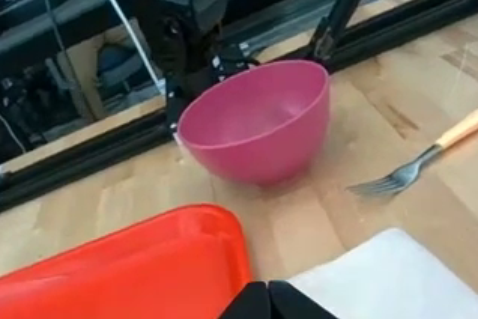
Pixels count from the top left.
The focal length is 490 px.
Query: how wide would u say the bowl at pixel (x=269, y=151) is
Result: approximately 12.7 centimeters
